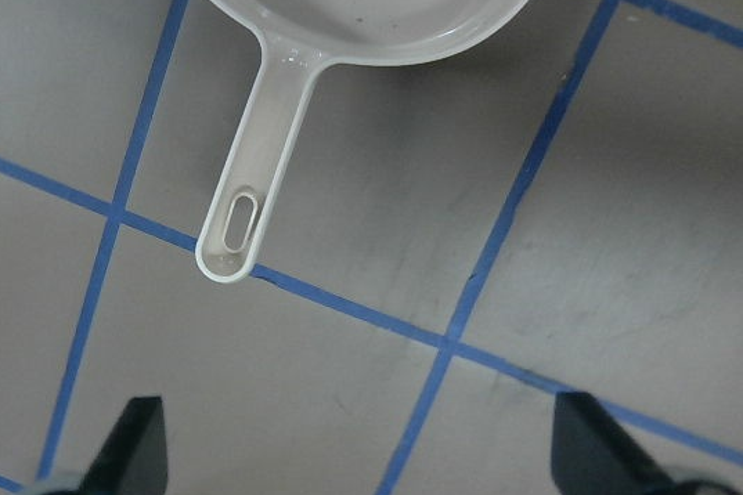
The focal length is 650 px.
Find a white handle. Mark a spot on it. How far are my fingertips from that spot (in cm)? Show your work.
Where the fingertips would meet: at (358, 402), depth ≈ 15.9 cm
White handle: at (264, 115), depth ≈ 33.3 cm
Ahead = object depth - fingertip depth = 33.3 - 15.9 = 17.4 cm
Right of the fingertips ≈ -3.5 cm
Down from the fingertips ≈ -10.6 cm
Straight-line distance = sqrt(ahead^2 + right^2 + down^2) = sqrt(17.4^2 + (-3.5)^2 + (-10.6)^2) = 20.7 cm
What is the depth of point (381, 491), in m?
0.457
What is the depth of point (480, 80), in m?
0.387
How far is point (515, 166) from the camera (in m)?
0.396
